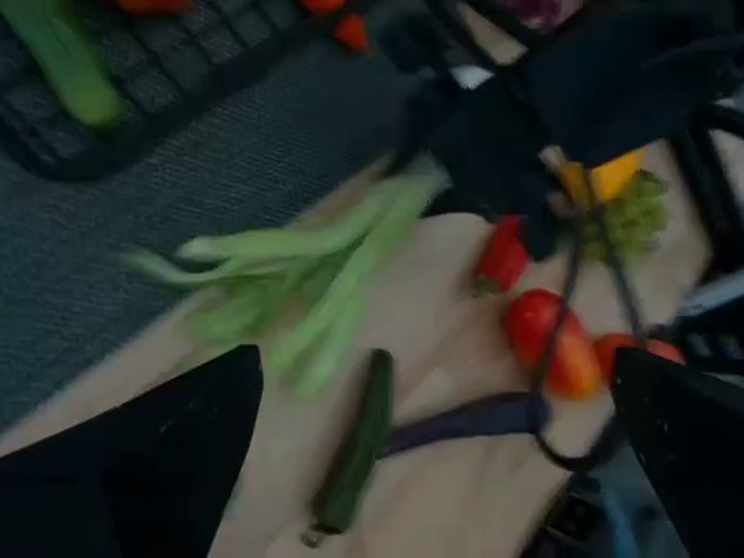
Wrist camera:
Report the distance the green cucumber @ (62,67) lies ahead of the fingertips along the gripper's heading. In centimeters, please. 18.6 centimeters.
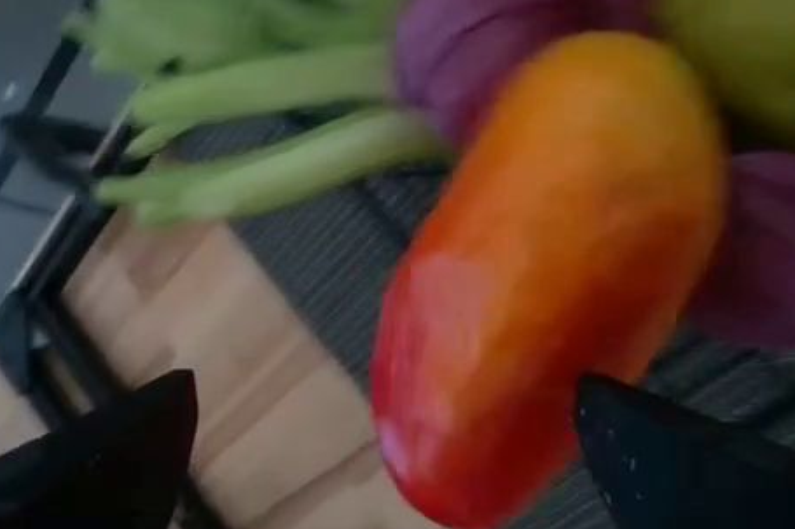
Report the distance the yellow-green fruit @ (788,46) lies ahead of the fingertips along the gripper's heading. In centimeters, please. 3.8 centimeters.
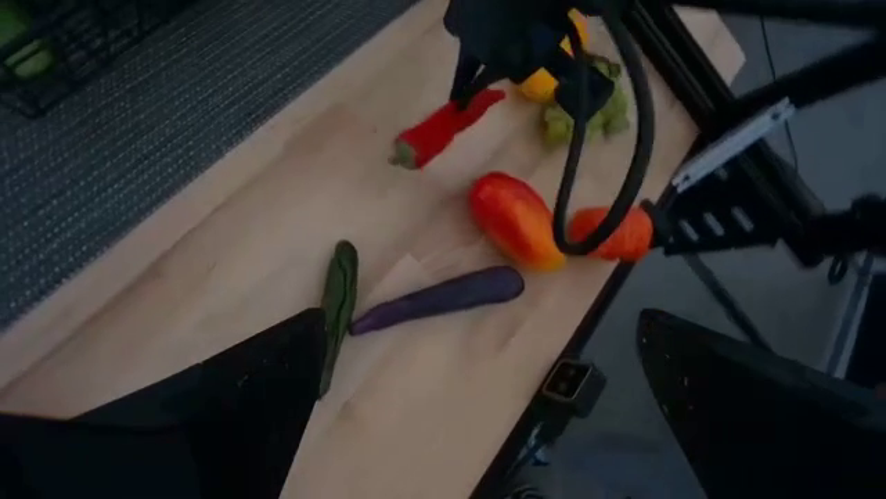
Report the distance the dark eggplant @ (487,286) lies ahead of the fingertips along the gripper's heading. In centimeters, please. 28.3 centimeters.
